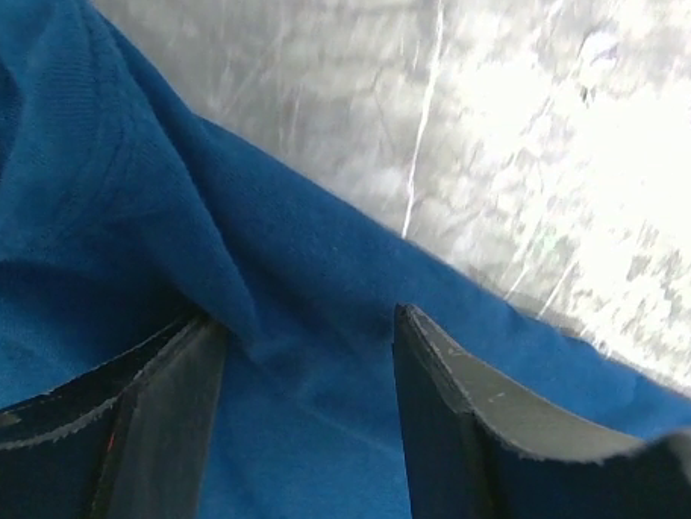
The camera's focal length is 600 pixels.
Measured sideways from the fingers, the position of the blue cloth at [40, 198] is 5.2cm left.
